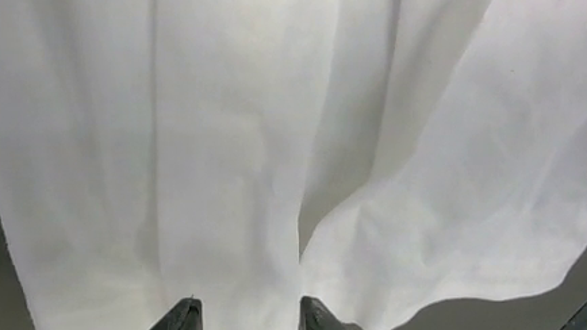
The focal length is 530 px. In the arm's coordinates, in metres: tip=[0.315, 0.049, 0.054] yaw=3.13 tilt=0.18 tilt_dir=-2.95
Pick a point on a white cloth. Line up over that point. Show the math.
White cloth: pixel (430, 100)
Spot straight below the gripper: (231, 225)
Gap right in the image ≈ 0.053 m
Gap up in the image ≈ 0.046 m
Image right, in the arm's axes = (cos(yaw), sin(yaw)) = (cos(3.13), sin(3.13)) = (-1.000, 0.012)
Image up, in the arm's axes = (-sin(yaw), cos(yaw)) = (-0.012, -1.000)
Move = gap right × image right + gap up × image up = 0.053 × (-1.000, 0.012) + 0.046 × (-0.012, -1.000) = (-0.054, -0.045) m
Goal = tip + move = (0.315, 0.049) + (-0.054, -0.045) = (0.261, 0.004) m
Distance to move = √((-0.054)² + (-0.045)²) = 0.070 m
Lined up to begin with (within 0.02 m)? 0.070 ≥ 0.02, so no
